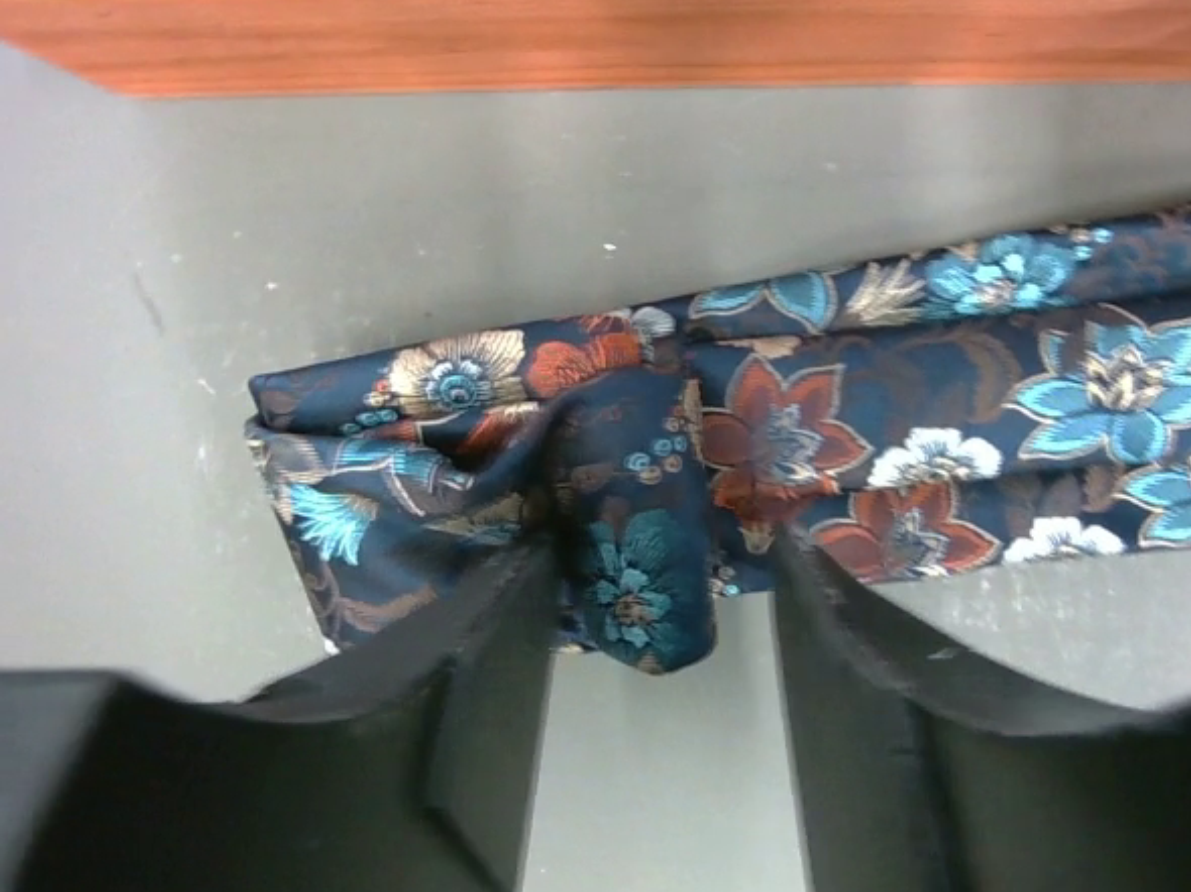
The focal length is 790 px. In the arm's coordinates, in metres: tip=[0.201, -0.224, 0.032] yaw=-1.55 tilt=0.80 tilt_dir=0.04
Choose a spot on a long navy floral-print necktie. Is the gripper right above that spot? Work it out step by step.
Long navy floral-print necktie: at (1070, 390)
Going straight down, the gripper lands at: (661, 542)
Gap right in the image: about 0.078 m
Gap up in the image: about 0.028 m
Image right, in the arm's axes = (cos(yaw), sin(yaw)) = (cos(-1.55), sin(-1.55)) = (0.021, -1.000)
Image up, in the arm's axes = (-sin(yaw), cos(yaw)) = (1.000, 0.021)
Move = gap right * image right + gap up * image up = 0.078 * (0.021, -1.000) + 0.028 * (1.000, 0.021) = (0.030, -0.077) m
Target = tip + move = (0.201, -0.224) + (0.030, -0.077) = (0.231, -0.301) m
Distance to move = sqrt(0.030^2 + (-0.077)^2) = 0.083 m
Lined up (within 0.02 m)? 0.083 >= 0.02, so no
